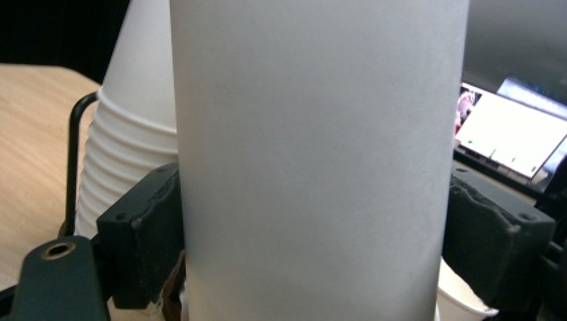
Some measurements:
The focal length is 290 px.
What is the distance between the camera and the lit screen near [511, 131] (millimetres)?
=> It's roughly 1685mm from the lens.
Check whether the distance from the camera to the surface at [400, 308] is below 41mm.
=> No
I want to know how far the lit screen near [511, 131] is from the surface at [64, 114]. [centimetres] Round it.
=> I'd say 209cm.
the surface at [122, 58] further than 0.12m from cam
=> Yes
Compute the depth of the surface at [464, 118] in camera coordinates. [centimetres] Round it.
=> Estimated at 180cm.
